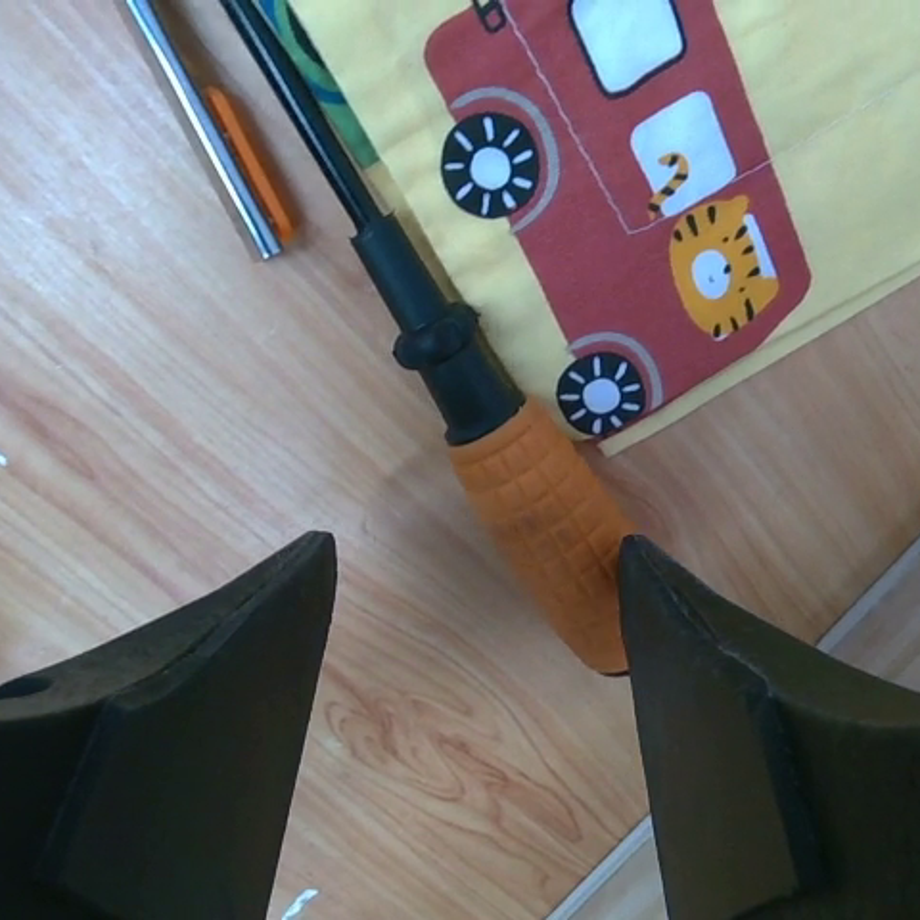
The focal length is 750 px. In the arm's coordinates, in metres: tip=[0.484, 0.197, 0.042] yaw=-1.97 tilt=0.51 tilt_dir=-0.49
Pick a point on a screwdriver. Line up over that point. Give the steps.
Screwdriver: pixel (556, 526)
Where the gripper would land: (473, 506)
Offset right in the image ≈ 0.016 m
Offset up in the image ≈ 0.005 m (as if seen from straight overhead; perspective puts the point's pixel below the landing spot)
Image right, in the arm's axes = (cos(yaw), sin(yaw)) = (cos(-1.97), sin(-1.97)) = (-0.389, -0.921)
Image up, in the arm's axes = (-sin(yaw), cos(yaw)) = (0.921, -0.389)
Move = offset right × image right + offset up × image up = 0.016 × (-0.389, -0.921) + 0.005 × (0.921, -0.389) = (-0.002, -0.017) m
Goal = tip + move = (0.484, 0.197) + (-0.002, -0.017) = (0.482, 0.180) m
Length of the move = √((-0.002)² + (-0.017)²) = 0.017 m
Lined up before the move (within 0.02 m)? 0.017 < 0.02, so yes
